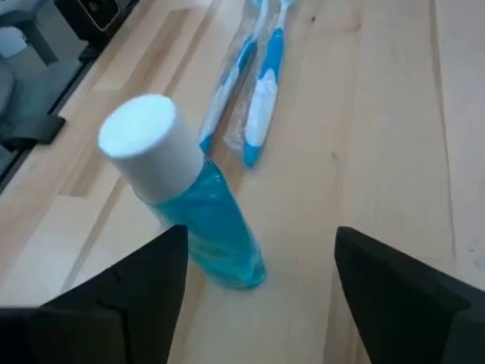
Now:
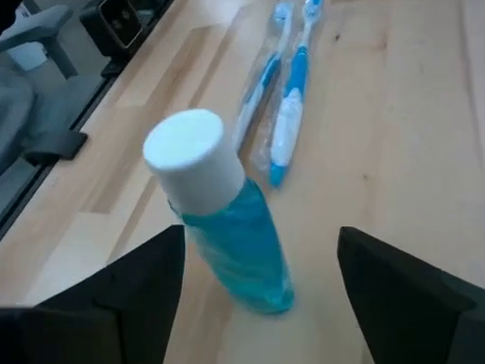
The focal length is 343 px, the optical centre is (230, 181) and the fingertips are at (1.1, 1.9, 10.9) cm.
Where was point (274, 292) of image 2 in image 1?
[243, 269]
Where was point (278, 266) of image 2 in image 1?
[245, 243]
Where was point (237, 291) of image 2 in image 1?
[208, 268]
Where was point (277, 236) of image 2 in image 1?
[241, 215]
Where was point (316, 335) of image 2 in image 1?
[285, 307]
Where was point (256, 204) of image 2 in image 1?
[217, 186]
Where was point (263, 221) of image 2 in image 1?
[225, 201]
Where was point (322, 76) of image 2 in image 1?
[297, 57]
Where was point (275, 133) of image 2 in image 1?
[249, 114]
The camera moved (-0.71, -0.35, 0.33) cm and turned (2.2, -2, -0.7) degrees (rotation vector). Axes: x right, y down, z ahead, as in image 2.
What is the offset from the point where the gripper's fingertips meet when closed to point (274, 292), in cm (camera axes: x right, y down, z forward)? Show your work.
Same point in image 1: (243, 269)
Lens distortion: small
Corrected for the turn = (243, 269) rotated by (-2.2, 2, 0.7) degrees = (254, 284)
Shift in x = 254 − 274 = -20 px
Pixels from centre = 254 − 230 = 24 px
Depth = (focal length × move right − pixels from centre × move ahead) ÷ shift = (343 × (-0.71) − 24 × 0.33) ÷ (-20) = (-243.53 − 7.92) ÷ (-20) = -251.45 ÷ (-20) = 12.6 cm
Right of the camera = (x − centre x) × depth ÷ focal length = (274 − 230) × 12.6 ÷ 343 = 1.6 cm
Down from the camera = (y − centre y) × depth ÷ focal length = (292 − 181) × 12.6 ÷ 343 = 4.1 cm
From the fingertips = (right, down, depth) − fingertips = (1.6, 4.1, 12.6) − (1.1, 1.9, 10.9) = (0.5, 2.2, 1.7) cm
Between the fingers? no
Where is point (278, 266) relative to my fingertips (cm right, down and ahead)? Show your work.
Same point in image 1: (245, 243)
Lens distortion: small
Corrected for the turn = (245, 243) rotated by (-2.2, 2, 0.7) degrees = (256, 257)
Shift in x = 256 − 278 = -22 px
Pixels from centre = 256 − 230 = 26 px
Depth = (focal length × move right − pixels from centre × move ahead) ÷ shift = (343 × (-0.71) − 26 × 0.33) ÷ (-22) = (-243.53 − 8.58) ÷ (-22) = -252.11 ÷ (-22) = 11.5 cm
Right of the camera = (x − centre x) × depth ÷ focal length = (278 − 230) × 11.5 ÷ 343 = 1.6 cm
Down from the camera = (y − centre y) × depth ÷ focal length = (266 − 181) × 11.5 ÷ 343 = 2.8 cm
From the fingertips = (right, down, depth) − fingertips = (1.6, 2.8, 11.5) − (1.1, 1.9, 10.9) = (0.5, 0.9, 0.6) cm
Between the fingers? maybe
